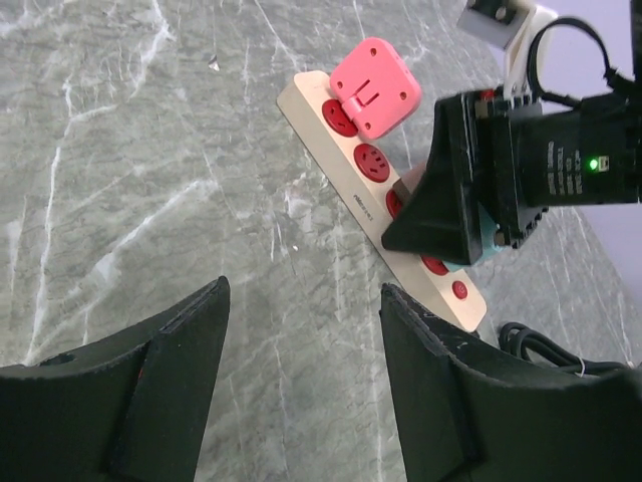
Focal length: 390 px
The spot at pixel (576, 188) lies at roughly 0.212 m from the camera.
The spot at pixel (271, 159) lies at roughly 0.300 m from the camera.
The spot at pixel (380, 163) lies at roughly 0.323 m from the camera.
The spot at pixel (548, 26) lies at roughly 0.219 m from the camera.
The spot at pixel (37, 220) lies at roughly 0.194 m from the camera.
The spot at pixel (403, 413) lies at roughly 0.109 m from the camera.
